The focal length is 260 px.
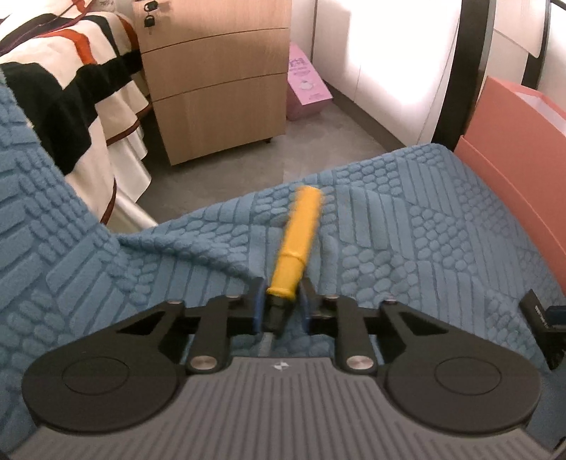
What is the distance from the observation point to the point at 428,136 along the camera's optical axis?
28.23 inches

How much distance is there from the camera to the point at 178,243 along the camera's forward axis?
186 mm

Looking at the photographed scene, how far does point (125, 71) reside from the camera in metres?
0.443

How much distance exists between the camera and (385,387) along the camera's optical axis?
50mm

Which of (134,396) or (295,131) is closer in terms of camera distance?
(134,396)

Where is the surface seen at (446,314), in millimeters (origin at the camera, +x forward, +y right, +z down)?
(158, 117, 67)

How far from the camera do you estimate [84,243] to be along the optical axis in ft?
0.436

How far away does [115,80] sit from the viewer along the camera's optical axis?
39.2cm

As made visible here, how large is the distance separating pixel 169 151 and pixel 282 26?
1.587 feet

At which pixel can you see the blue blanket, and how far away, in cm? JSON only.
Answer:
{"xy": [407, 230], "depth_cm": 20.1}

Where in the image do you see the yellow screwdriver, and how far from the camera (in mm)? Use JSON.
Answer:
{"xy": [297, 241], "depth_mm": 175}

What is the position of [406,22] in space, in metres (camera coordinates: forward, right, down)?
(0.575, 0.373, -0.608)

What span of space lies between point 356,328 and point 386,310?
1.8cm

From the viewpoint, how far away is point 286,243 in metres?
0.175

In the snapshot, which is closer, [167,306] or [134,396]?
[134,396]

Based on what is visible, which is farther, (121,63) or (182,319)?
(121,63)

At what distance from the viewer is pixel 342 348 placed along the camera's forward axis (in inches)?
2.63

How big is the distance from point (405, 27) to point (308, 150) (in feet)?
1.811

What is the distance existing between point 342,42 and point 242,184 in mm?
725
